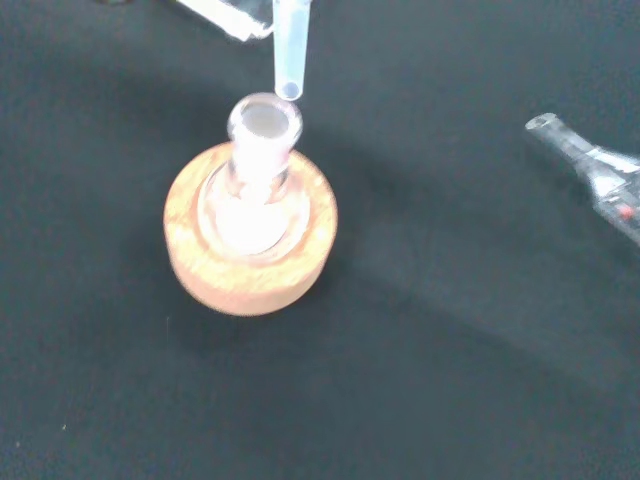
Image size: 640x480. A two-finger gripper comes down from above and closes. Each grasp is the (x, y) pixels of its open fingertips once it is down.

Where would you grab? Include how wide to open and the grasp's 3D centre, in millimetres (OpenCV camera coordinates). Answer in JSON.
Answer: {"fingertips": [[188, 156], [328, 179]], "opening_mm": 59, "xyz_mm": [-26, -31, 256]}

